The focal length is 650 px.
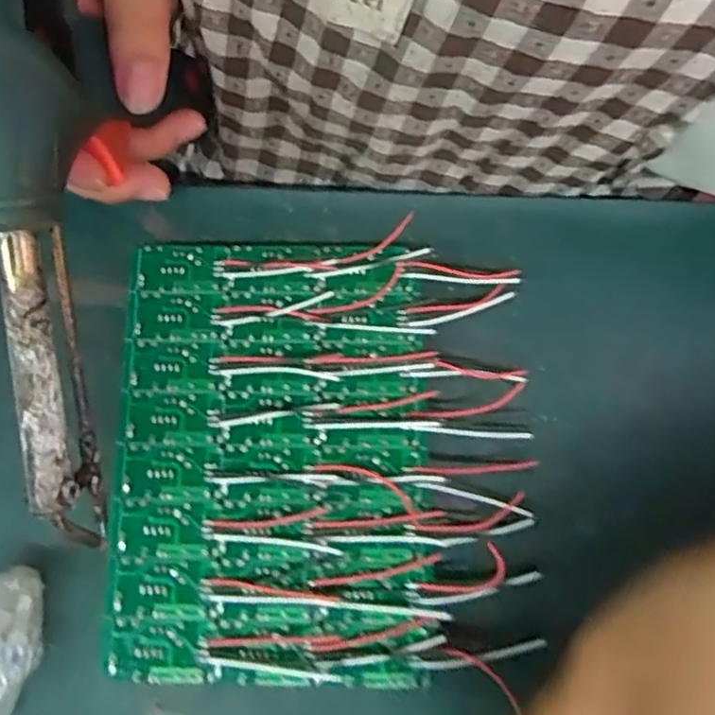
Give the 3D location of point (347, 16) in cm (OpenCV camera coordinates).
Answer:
(-0.3, -10.5, 19.0)

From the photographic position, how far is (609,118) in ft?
0.721

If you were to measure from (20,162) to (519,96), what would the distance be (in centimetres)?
15.1

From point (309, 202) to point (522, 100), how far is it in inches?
3.80

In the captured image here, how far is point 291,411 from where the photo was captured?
9.56 inches

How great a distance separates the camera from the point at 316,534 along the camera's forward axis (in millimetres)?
238

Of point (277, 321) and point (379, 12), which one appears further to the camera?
point (277, 321)

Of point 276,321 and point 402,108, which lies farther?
point 276,321

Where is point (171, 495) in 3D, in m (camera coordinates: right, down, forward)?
(-0.067, 0.049, 0.235)

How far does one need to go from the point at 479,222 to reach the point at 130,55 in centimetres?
15.4

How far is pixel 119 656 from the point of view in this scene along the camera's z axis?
0.740 feet

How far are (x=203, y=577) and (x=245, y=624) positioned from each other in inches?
0.81

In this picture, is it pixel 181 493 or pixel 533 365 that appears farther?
pixel 533 365

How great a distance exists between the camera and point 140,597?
0.751ft

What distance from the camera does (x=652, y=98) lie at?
0.679ft

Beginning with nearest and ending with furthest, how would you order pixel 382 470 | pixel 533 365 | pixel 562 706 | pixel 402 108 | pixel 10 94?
pixel 10 94, pixel 562 706, pixel 402 108, pixel 382 470, pixel 533 365

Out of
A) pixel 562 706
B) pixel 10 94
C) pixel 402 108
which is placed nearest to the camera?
pixel 10 94

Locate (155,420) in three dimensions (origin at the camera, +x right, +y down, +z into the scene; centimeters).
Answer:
(-7.5, 2.3, 23.8)

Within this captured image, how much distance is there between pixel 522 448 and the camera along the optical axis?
0.260m

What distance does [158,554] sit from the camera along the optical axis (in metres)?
0.232

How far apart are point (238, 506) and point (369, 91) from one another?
0.152 m

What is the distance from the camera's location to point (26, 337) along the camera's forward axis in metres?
0.174

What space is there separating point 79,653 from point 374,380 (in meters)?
0.144
